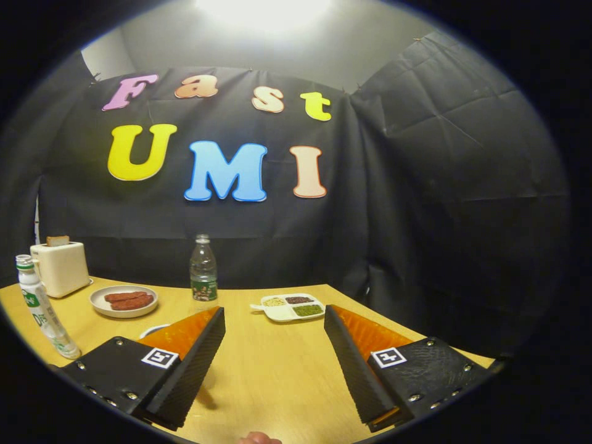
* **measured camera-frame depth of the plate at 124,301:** 31 cm
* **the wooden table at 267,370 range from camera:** 23 cm
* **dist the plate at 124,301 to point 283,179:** 86 cm
